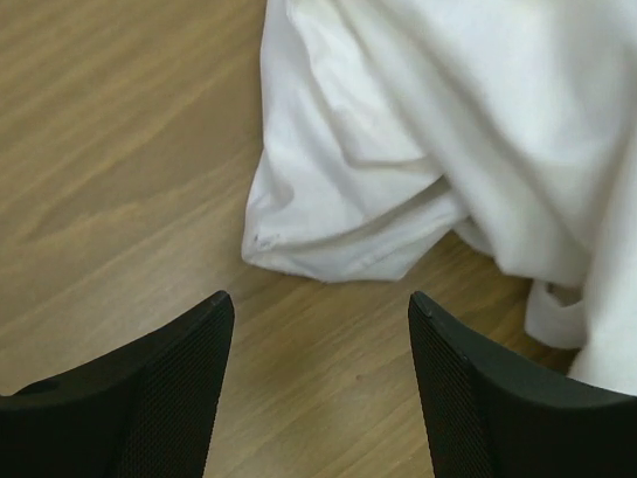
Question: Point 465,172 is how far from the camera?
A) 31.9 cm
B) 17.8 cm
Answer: B

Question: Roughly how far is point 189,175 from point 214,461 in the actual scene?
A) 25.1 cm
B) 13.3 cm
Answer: B

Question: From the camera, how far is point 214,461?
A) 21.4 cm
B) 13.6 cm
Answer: A

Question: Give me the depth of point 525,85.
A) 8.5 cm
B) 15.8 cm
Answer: B

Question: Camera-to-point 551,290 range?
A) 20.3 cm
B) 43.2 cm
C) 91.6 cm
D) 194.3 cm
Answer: A

